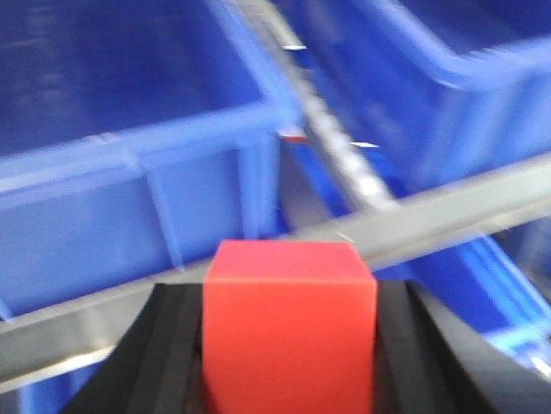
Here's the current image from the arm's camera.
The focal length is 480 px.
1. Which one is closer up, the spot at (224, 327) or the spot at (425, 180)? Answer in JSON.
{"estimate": "spot at (224, 327)"}
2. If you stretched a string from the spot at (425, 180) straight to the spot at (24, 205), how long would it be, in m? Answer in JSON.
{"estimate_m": 0.367}
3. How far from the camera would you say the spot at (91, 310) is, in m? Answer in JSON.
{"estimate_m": 0.427}
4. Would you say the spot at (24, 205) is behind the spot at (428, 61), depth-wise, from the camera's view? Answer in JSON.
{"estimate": false}
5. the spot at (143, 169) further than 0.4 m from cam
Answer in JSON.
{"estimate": false}
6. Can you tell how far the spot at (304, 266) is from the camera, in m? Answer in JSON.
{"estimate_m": 0.102}
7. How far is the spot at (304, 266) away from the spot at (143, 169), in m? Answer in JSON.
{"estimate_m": 0.248}
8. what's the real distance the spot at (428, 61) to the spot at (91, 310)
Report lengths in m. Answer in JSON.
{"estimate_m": 0.357}
